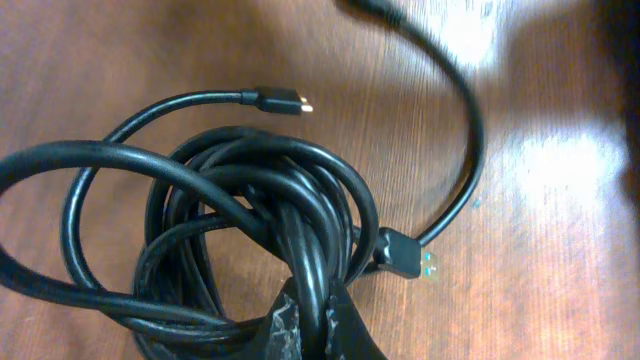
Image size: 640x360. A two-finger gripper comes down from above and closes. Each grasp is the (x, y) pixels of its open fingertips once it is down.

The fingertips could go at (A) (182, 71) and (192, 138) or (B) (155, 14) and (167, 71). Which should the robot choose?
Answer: A

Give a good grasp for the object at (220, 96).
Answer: [[193, 73], [194, 132]]

